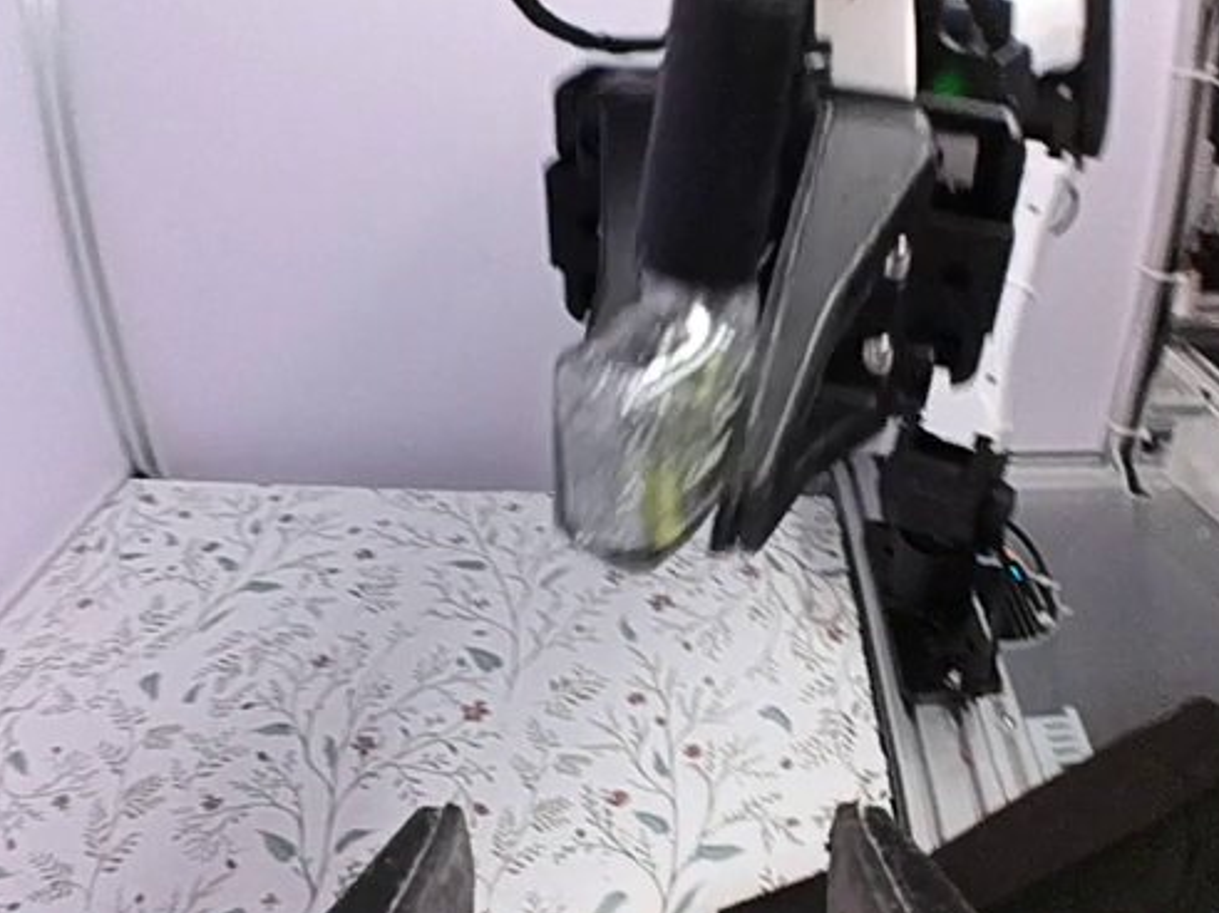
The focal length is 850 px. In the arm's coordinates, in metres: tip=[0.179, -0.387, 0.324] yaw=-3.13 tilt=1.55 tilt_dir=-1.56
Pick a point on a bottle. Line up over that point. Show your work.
Bottle: at (649, 420)
Going straight down, the gripper lands: below the image
Gap right in the image ≈ 0.000 m
Gap up in the image ≈ 0.027 m
Image right, in the arm's axes = (cos(yaw), sin(yaw)) = (cos(-3.13), sin(-3.13)) = (-1.000, -0.012)
Image up, in the arm's axes = (-sin(yaw), cos(yaw)) = (0.012, -1.000)
Move = gap right · image right + gap up · image up = 0.000 · (-1.000, -0.012) + 0.027 · (0.012, -1.000) = (0.000, -0.027) m
Target = tip + move = (0.179, -0.387) + (0.000, -0.027) = (0.179, -0.414) m
Length of the move = √(0.000² + (-0.027)²) = 0.027 m
Lined up before moving (within 0.02 m)? 0.027 ≥ 0.02, so no
